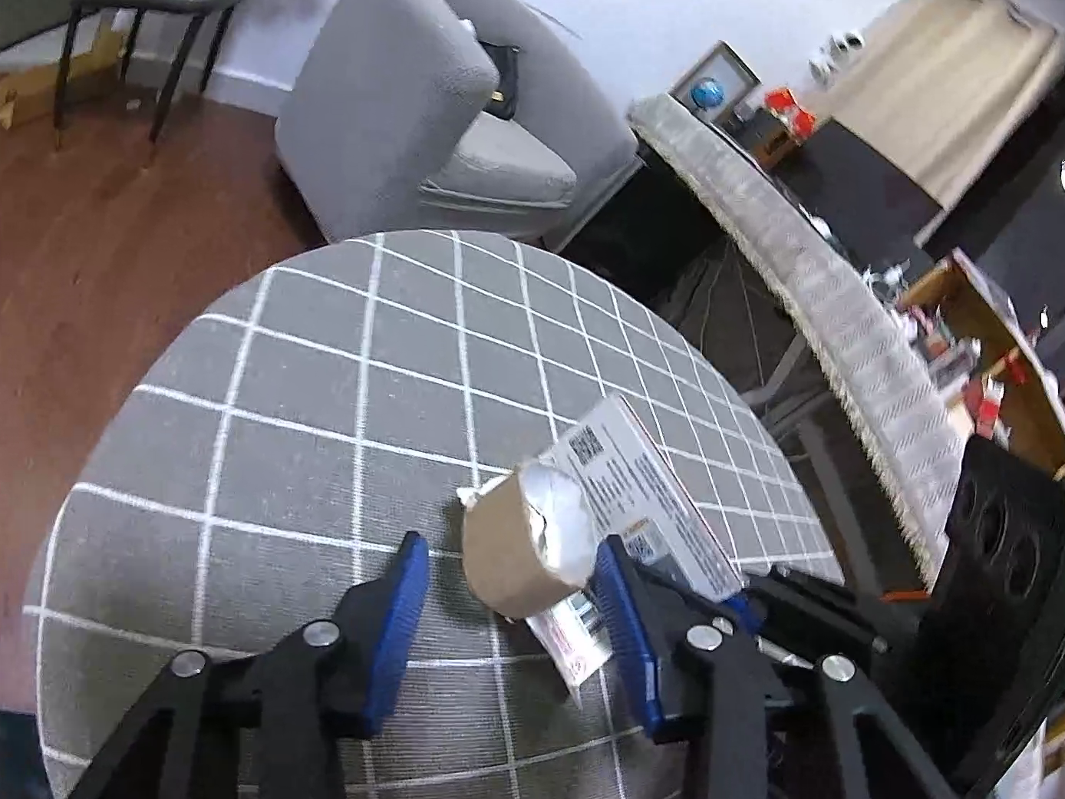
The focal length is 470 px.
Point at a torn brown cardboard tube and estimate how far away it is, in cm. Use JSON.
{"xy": [506, 573], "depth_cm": 11.8}
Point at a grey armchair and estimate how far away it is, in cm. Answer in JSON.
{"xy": [386, 137], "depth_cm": 63.7}
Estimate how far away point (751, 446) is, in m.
0.33
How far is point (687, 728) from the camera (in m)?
0.06
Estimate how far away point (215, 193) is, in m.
0.81
